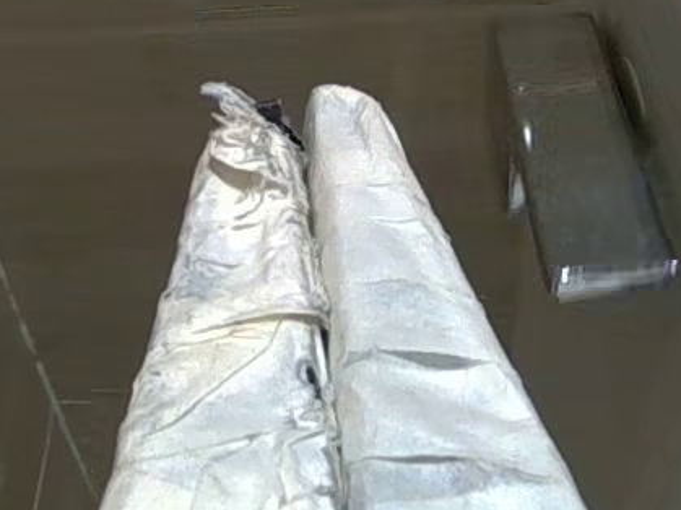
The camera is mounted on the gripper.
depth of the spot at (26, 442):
712 millimeters
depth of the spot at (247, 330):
94 millimeters
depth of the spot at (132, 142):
526 millimeters
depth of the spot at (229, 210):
109 millimeters
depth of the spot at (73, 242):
576 millimeters
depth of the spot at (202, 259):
102 millimeters
